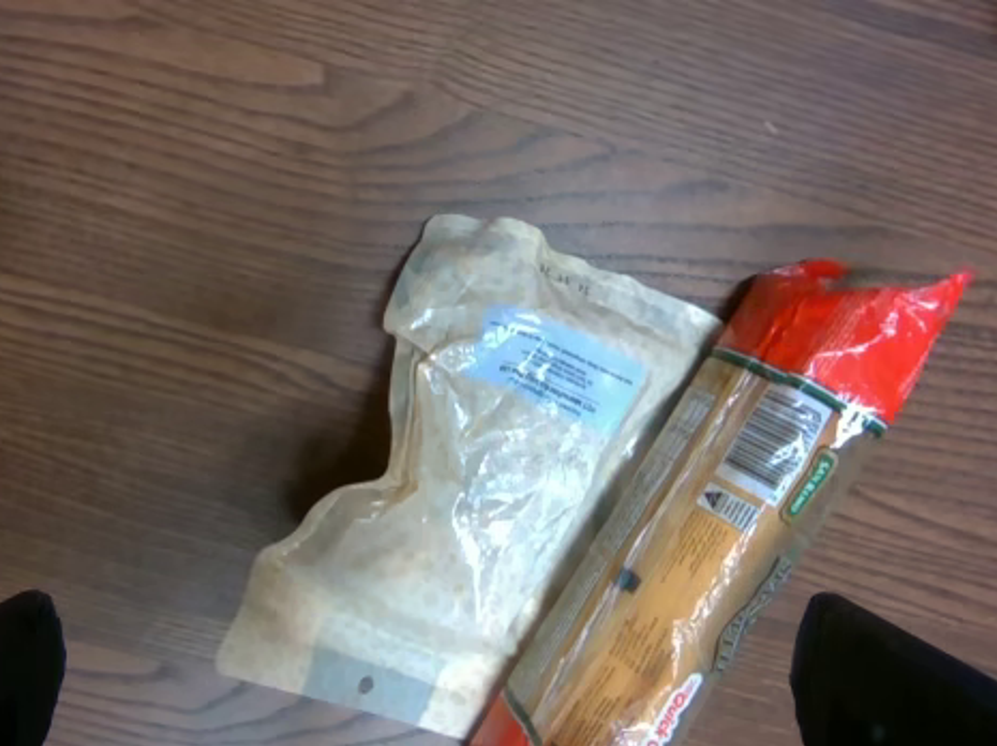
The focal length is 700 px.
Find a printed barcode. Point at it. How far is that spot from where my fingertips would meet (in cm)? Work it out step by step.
Where the fingertips would meet: pixel (410, 635), depth ≈ 9.5 cm
Printed barcode: pixel (772, 446), depth ≈ 27.0 cm
Ahead = object depth - fingertip depth = 27.0 - 9.5 = 17.5 cm
Right of the fingertips ≈ 13.9 cm
Down from the fingertips ≈ -1.1 cm
Total distance = √(ahead² + right² + down²) = √(17.5² + 13.9² + (-1.1)²) = 22.4 cm
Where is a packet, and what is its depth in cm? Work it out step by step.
Pixel: (397, 599)
Edges: (354, 705), (580, 260)
Apparent span = √((580 - 354)² + (705 - 260)²) = 499 px
Real span ≈ 22.3 cm
Distance = focal length × real span / apparent span = 700 × 22.3 / 499 = 31.3 cm
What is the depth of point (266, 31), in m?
0.30
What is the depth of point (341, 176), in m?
0.31
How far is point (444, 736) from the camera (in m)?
0.34
